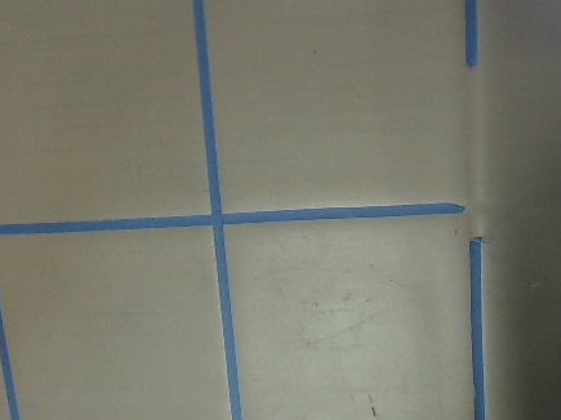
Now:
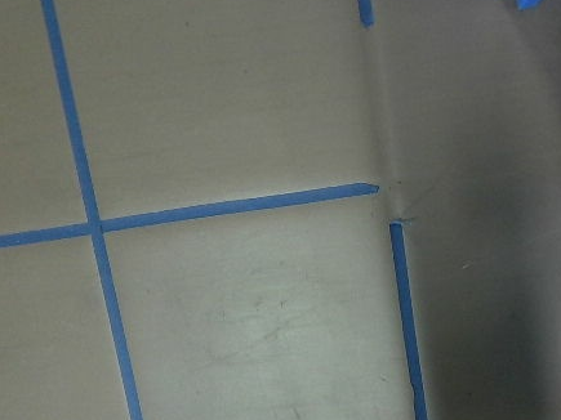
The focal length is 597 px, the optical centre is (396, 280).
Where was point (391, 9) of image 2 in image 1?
[494, 52]
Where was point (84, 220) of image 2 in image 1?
[208, 213]
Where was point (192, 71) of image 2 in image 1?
[314, 93]
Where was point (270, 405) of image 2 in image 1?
[348, 387]
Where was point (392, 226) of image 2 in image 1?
[472, 243]
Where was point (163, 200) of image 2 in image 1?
[276, 201]
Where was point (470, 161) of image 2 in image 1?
[549, 193]
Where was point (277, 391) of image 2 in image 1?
[356, 376]
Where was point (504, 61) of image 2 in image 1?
out of view
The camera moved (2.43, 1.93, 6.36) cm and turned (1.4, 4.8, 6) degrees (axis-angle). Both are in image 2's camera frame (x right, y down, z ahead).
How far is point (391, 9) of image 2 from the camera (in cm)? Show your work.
Same point in image 1: (494, 52)
Lens distortion: small
Corrected for the turn = (494, 52) rotated by (-1.4, -4.8, -6) degrees = (420, 64)
Disparity in y = 64 - 9 = 55 px
Pixels from centre = 64 - 280 = -216 px
Depth = (focal length · move down - pixels from centre · move ahead) / disparity = (597 · 1.93 - (-216) · 6.36) / 55 = (1152.21 - (-1373.76)) / 55 = 2525.97 / 55 = 45.9 cm
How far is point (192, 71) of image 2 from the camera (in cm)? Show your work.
Same point in image 1: (314, 93)
Lens distortion: small
Corrected for the turn = (314, 93) rotated by (-1.4, -4.8, -6) degrees = (245, 118)
Disparity in x = 245 - 192 = 53 px
Pixels from centre = 245 - 396 = -151 px
Depth = (focal length · move right - pixels from centre · move ahead) / disparity = (597 · 2.43 - (-151) · 6.36) / 53 = (1450.71 - (-960.36)) / 53 = 2411.07 / 53 = 45.5 cm
